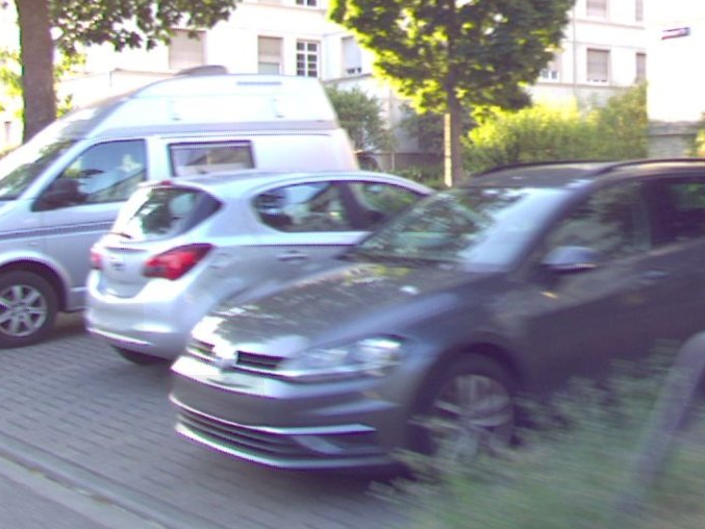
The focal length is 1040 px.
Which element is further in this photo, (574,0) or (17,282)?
(574,0)

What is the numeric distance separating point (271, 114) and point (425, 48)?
646 centimetres

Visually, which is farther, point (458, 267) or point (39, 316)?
point (39, 316)

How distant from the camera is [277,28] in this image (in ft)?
144

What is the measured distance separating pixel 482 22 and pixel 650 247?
11104 millimetres

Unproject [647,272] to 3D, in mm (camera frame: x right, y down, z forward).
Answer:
(1581, 49, 5439)

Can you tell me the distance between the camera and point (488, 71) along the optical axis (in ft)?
53.1

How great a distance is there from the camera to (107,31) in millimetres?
17867

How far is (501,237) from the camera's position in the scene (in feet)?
22.5

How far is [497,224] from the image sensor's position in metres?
6.93

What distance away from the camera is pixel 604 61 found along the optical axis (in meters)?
48.4

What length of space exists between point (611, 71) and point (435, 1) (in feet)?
111

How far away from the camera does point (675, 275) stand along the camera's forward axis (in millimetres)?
5599

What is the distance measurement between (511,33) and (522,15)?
0.37 meters

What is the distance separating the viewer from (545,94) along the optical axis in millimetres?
21291

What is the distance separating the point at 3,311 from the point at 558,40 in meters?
10.1

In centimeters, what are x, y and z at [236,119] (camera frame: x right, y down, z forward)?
(-116, -149, 1111)

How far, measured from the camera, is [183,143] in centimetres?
1078

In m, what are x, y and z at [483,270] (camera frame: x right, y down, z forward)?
(0.65, 0.03, 5.04)

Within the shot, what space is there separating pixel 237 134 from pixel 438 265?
19.9ft

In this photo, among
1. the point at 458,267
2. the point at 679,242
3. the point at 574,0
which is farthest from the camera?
the point at 574,0

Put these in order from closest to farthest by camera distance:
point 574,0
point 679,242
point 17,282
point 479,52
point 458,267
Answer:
point 458,267 → point 679,242 → point 17,282 → point 479,52 → point 574,0
